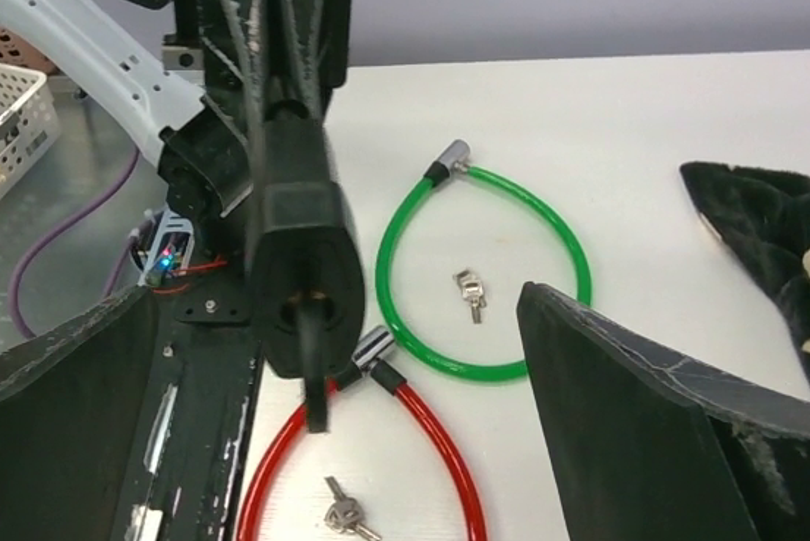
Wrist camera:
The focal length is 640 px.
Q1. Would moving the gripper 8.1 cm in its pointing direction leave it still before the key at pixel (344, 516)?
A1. no

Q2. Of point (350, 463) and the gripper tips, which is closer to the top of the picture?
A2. the gripper tips

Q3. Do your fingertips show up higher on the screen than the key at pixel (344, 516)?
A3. yes

